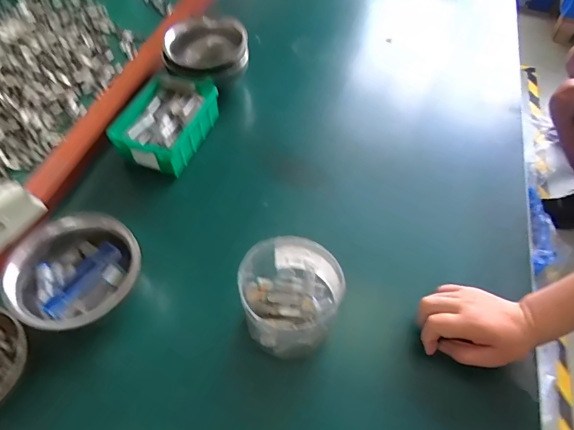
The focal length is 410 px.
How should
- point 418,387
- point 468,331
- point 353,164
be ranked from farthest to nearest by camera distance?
1. point 353,164
2. point 418,387
3. point 468,331

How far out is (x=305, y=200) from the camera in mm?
1009

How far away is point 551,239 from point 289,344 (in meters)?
1.100

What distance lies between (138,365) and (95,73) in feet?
1.513

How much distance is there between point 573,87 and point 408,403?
1081 mm

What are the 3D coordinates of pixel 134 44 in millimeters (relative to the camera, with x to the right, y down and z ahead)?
(-261, -292, 716)

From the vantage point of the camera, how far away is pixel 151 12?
2.579ft

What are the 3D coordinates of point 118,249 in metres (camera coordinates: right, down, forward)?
(-0.186, 0.038, 0.460)

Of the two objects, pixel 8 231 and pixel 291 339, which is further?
pixel 8 231

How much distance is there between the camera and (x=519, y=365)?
0.416 m

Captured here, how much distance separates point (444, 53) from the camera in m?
1.267

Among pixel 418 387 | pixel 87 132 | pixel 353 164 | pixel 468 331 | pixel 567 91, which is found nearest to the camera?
pixel 468 331

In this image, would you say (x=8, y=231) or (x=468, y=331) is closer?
(x=468, y=331)

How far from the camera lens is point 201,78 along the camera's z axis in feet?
2.018

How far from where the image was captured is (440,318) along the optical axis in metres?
0.416

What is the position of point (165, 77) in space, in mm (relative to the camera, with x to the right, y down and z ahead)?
(-176, -198, 601)

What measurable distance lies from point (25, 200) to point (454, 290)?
497 millimetres

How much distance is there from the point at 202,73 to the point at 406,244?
633mm

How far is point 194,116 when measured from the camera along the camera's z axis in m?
0.574

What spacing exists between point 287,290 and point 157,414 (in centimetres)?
23.0

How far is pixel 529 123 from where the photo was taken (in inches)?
56.08

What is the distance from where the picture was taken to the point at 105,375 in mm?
496

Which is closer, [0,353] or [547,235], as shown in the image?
[0,353]
